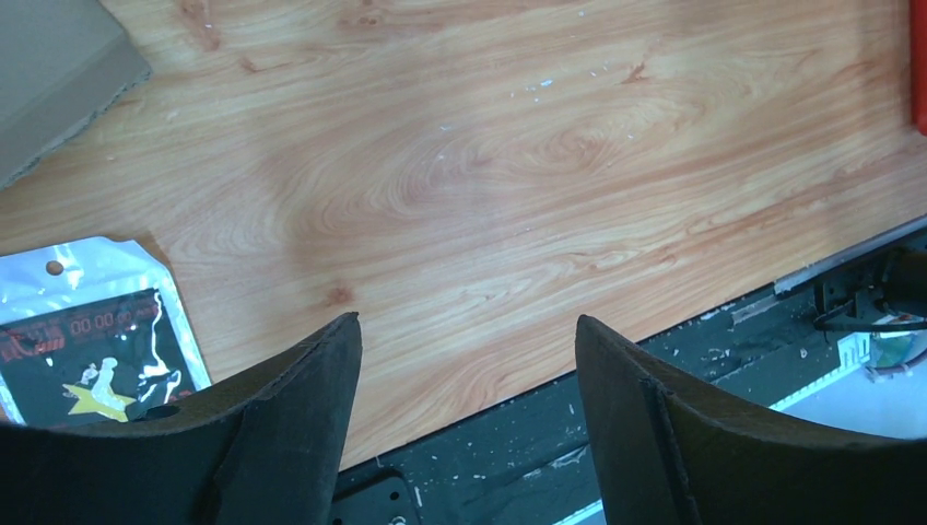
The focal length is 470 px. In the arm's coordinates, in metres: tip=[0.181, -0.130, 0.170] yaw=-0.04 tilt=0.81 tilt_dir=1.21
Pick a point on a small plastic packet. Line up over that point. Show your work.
Small plastic packet: pixel (101, 360)
Spot straight below the gripper: (386, 261)
Gap right in the image ≈ -0.157 m
Gap up in the image ≈ -0.050 m
Image right, in the arm's axes = (cos(yaw), sin(yaw)) = (cos(-0.04), sin(-0.04)) = (0.999, -0.040)
Image up, in the arm's axes = (-sin(yaw), cos(yaw)) = (0.040, 0.999)
Move = gap right * image right + gap up * image up = -0.157 * (0.999, -0.040) + (-0.050) * (0.040, 0.999) = (-0.159, -0.044) m
Target = tip + move = (0.181, -0.130) + (-0.159, -0.044) = (0.022, -0.174) m
Length of the move = sqrt((-0.159)^2 + (-0.044)^2) = 0.165 m
Lined up before moving (within 0.02 m)? 0.165 >= 0.02, so no
